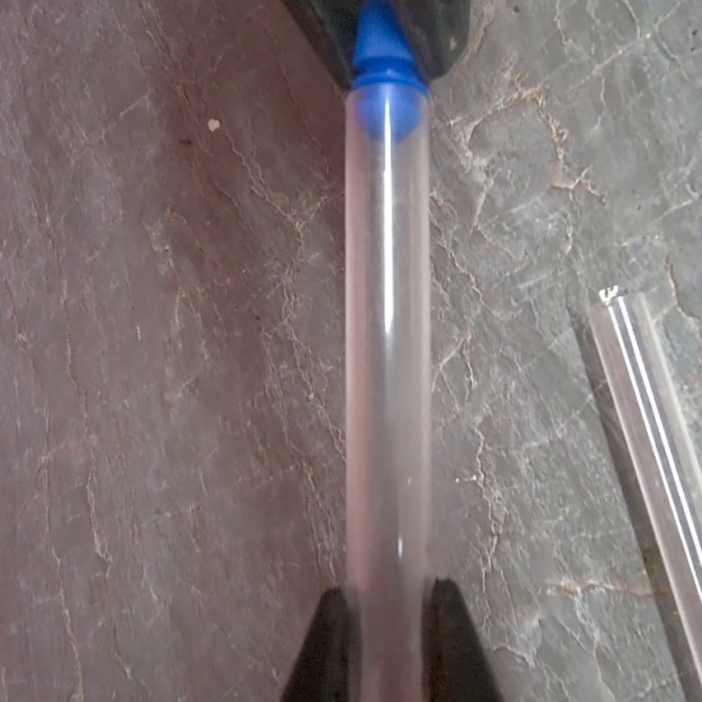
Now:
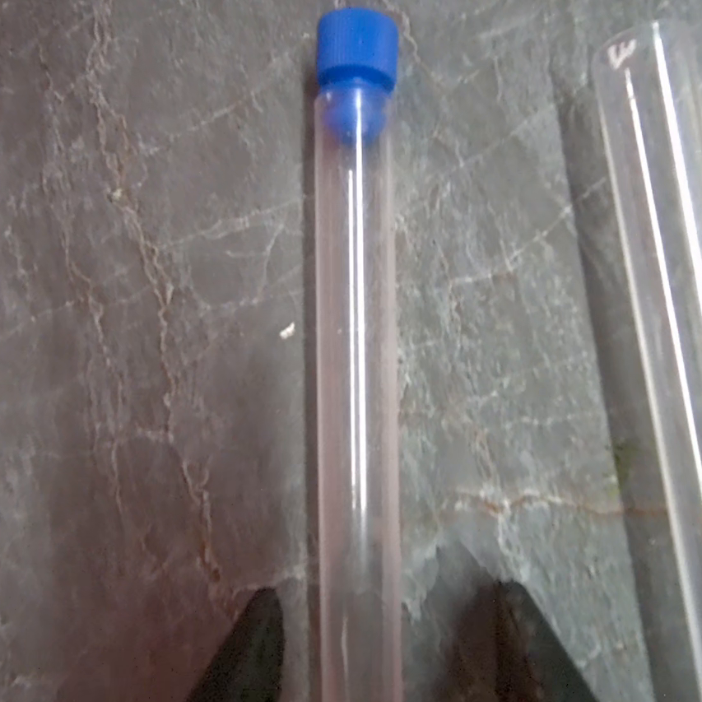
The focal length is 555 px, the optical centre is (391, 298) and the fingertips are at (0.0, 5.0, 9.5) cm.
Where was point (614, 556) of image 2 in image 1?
[652, 623]
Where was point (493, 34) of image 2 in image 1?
[528, 285]
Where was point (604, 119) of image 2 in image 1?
[599, 341]
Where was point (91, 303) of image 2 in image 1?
[305, 466]
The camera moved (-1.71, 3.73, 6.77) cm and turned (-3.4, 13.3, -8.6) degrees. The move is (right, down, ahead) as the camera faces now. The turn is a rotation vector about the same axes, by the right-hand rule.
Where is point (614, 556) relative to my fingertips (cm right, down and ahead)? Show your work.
In image 1: (652, 623)
Lens distortion: small
Without the rotation = (652, 623) rotated by (3.4, -13.3, 8.6) degrees = (460, 583)
Parallax in x = 460 - 614 = -154 px
Pixels from centre = 460 - 391 = 69 px
Depth = (focal length * move right - pixels from centre * move ahead) / parallax = (555 * (-1.71) - 69 * 6.77) / (-154) = (-949.05 - 467.13) / (-154) = -1416.18 / (-154) = 9.2 cm
Right of the camera: about 3.7 cm
Down from the camera: about 4.0 cm
Offset = (right, down, depth) - fingertips = (3.7, 4.0, 9.2) - (0.0, 5.0, 9.5) = (3.7, -1.0, -0.3) cm
Would the fingertips close on that exact spot? maybe
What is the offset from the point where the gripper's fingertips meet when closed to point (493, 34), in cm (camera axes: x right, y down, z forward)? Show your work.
In image 1: (528, 285)
Lens distortion: small
Without the rotation = (528, 285) rotated by (3.4, -13.3, 8.6) degrees = (400, 263)
Parallax in y = 263 - 34 = 229 px
Pixels from centre = 263 - 298 = -35 px
Depth = (focal length * move down - pixels from centre * move ahead) / parallax = (555 * 3.73 - (-35) * 6.77) / 229 = (2070.15 - (-236.95)) / 229 = 2307.1 / 229 = 10.1 cm
Right of the camera: about 1.9 cm
Down from the camera: about -4.5 cm
Offset = (right, down, depth) - fingertips = (1.9, -4.5, 10.1) - (0.0, 5.0, 9.5) = (1.9, -9.5, 0.6) cm
Would the fingertips close on that exact spot? no
